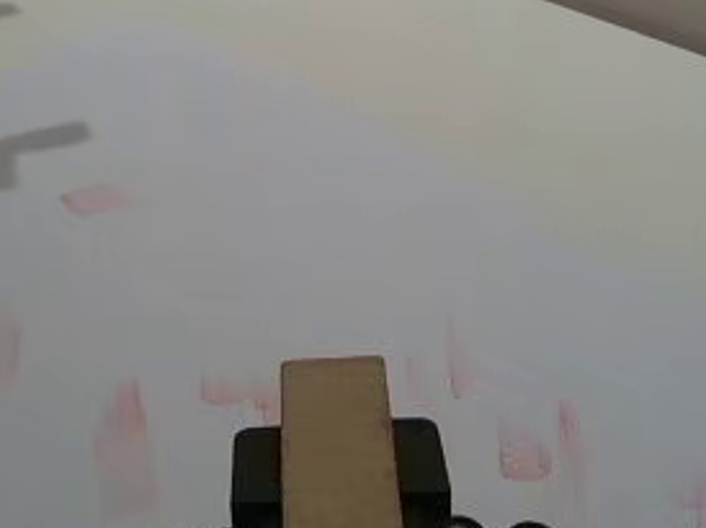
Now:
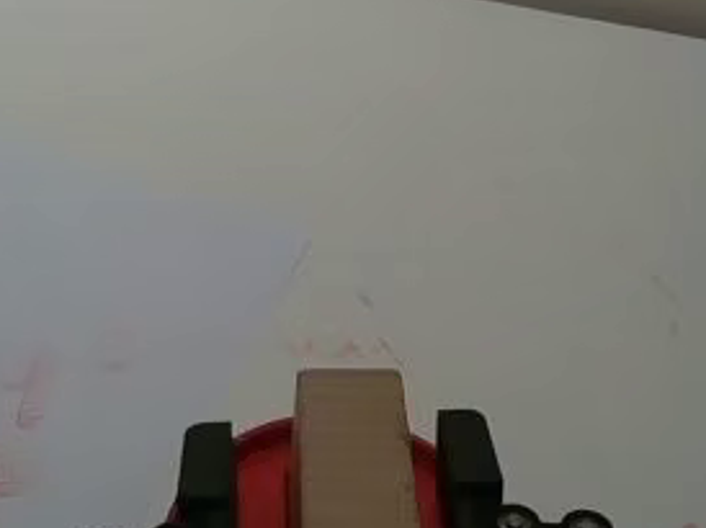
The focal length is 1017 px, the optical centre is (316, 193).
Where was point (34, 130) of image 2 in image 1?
[668, 256]
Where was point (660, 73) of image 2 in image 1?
out of view
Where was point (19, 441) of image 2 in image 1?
out of view
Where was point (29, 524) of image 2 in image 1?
out of view
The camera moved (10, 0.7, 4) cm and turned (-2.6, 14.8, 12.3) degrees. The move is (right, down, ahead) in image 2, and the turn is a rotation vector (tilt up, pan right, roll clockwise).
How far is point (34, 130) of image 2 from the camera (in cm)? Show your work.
In image 1: (668, 256)
Lens distortion: small
Without the rotation = (668, 256) rotated by (2.6, -14.8, -12.3) degrees = (394, 163)
Parallax in x = 394 − 34 = 360 px
Pixels from centre = 394 − 316 = 78 px
Depth = (focal length × move right − pixels from centre × move ahead) / parallax = (1017 × 10 − 78 × 4) / 360 = (10170 − 312) / 360 = 9858 / 360 = 27.4 cm
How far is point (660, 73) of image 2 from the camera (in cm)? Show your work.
In image 1: out of view, so can't triangulate
Depth ≈ 31.4 cm
